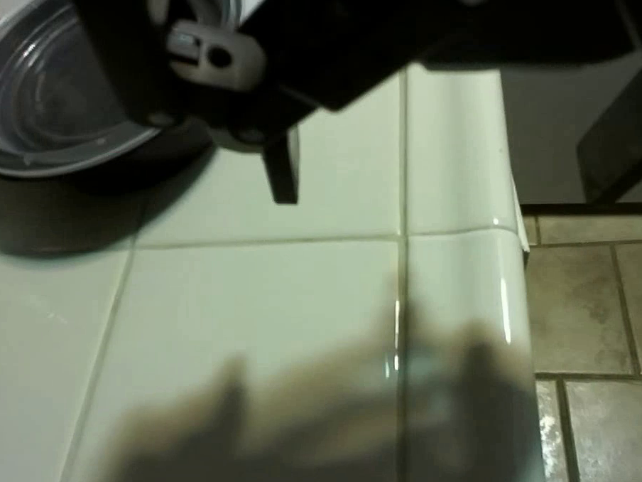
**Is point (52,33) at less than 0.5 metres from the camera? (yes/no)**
Yes.

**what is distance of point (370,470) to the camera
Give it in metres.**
0.241

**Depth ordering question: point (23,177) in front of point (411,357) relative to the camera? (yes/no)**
No.

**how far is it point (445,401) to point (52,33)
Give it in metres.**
0.374

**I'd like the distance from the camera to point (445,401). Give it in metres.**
0.250

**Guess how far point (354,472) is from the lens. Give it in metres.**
0.242

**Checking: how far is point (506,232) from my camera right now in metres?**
0.288

